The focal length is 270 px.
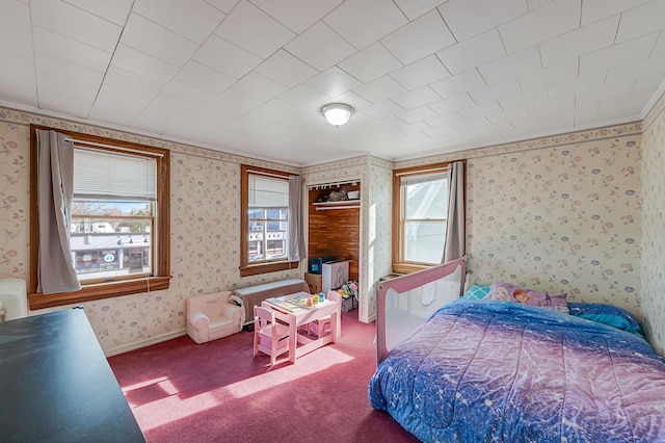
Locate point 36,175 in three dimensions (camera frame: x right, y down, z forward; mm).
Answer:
(-2768, -433, 2570)

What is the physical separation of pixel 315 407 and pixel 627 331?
275 centimetres

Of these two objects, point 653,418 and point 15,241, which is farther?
point 15,241

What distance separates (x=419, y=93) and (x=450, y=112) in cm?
58

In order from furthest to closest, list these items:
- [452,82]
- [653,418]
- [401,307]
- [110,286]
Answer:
[110,286] → [401,307] → [452,82] → [653,418]

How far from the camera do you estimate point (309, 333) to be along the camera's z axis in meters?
3.62

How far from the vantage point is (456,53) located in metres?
1.63

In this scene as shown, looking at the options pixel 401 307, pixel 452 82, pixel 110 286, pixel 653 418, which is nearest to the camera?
pixel 653 418

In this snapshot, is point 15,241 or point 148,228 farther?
point 148,228

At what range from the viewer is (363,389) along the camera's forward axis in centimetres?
244

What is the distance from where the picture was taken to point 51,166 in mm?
2598

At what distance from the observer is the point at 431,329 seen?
2.31 m

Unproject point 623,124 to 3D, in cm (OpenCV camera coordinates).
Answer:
(290, -97, 273)

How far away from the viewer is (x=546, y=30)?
56.7 inches

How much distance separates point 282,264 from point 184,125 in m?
2.55

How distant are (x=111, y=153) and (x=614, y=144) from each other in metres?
5.31

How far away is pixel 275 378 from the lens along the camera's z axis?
2.61 meters

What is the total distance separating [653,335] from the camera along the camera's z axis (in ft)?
7.40

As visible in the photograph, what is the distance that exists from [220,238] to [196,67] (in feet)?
8.26

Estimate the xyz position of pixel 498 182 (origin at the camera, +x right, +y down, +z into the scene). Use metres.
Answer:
(2.10, -0.49, 3.48)

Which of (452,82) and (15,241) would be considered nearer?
(452,82)

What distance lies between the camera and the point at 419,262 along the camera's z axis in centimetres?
427

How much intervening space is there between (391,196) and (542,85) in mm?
2587
